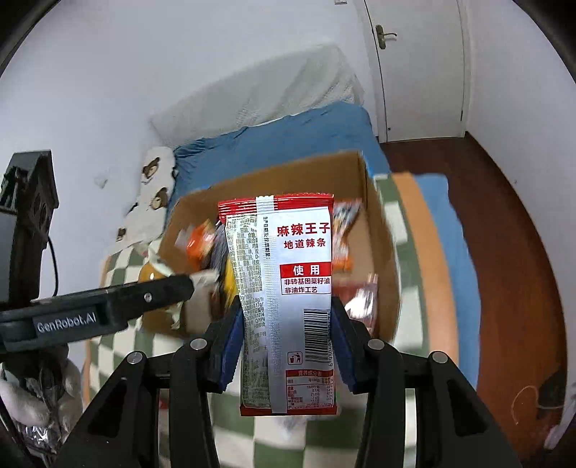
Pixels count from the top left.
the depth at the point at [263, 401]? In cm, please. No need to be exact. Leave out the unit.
10
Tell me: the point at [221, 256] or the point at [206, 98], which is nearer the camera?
point at [221, 256]
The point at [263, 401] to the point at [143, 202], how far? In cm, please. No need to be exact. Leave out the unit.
147
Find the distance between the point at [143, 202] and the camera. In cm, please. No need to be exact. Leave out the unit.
120
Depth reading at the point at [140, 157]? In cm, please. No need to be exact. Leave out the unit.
130
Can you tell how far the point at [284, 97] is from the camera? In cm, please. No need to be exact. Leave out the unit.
127
